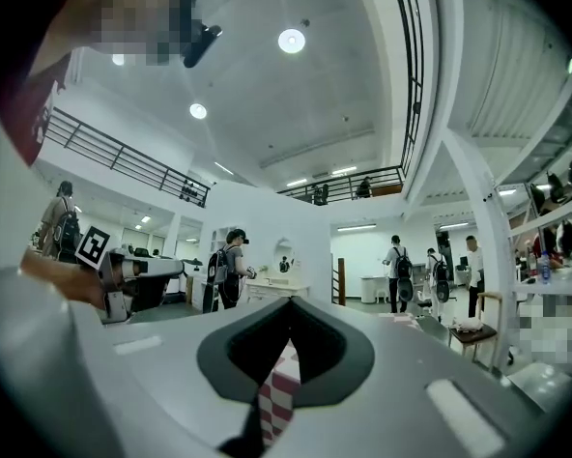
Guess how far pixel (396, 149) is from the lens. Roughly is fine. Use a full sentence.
Pixel (396, 149) lies at roughly 4.8 m from the camera.
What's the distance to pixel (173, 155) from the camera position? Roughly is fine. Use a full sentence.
The distance from the camera to pixel (173, 155) is 4.0 m.
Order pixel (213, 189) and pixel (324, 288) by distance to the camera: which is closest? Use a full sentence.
Of the two, pixel (213, 189) and pixel (324, 288), the one nearest the camera is pixel (324, 288).
